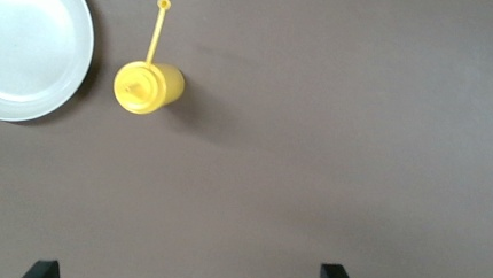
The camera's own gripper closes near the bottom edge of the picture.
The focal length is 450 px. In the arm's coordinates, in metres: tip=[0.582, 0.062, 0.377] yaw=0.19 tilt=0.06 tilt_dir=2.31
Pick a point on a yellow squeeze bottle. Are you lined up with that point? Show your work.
Yellow squeeze bottle: pixel (145, 86)
Going straight down, the gripper lands at: (222, 141)
Gap right in the image ≈ -0.063 m
Gap up in the image ≈ 0.068 m
Image right, in the arm's axes = (cos(yaw), sin(yaw)) = (cos(0.19), sin(0.19)) = (0.982, 0.189)
Image up, in the arm's axes = (-sin(yaw), cos(yaw)) = (-0.189, 0.982)
Move = gap right · image right + gap up · image up = -0.063 · (0.982, 0.189) + 0.068 · (-0.189, 0.982) = (-0.075, 0.055) m
Target = tip + move = (0.582, 0.062) + (-0.075, 0.055) = (0.507, 0.117) m
Distance to move = √((-0.075)² + 0.055²) = 0.093 m
Lined up (within 0.02 m)? 0.093 ≥ 0.02, so no
